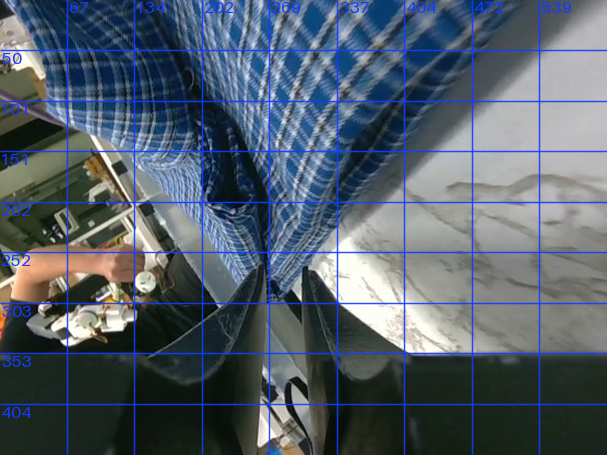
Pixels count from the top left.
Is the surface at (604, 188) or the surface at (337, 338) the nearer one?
surface at (604, 188)
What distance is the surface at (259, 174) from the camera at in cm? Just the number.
13
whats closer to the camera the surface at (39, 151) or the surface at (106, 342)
surface at (106, 342)
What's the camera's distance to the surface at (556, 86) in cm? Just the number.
6
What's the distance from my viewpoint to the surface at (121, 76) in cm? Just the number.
11
